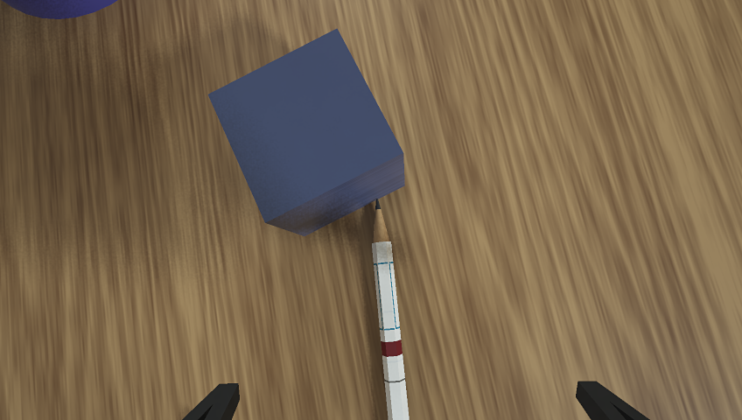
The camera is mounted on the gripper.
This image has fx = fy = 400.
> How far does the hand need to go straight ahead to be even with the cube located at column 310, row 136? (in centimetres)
3.2
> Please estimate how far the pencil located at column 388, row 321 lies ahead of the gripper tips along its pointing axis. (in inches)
1.6
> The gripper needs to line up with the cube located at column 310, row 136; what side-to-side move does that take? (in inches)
left by 1.0
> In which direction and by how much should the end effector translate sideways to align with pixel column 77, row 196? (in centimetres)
left by 12.6
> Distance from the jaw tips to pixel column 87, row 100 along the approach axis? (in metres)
0.094
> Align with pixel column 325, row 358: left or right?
left
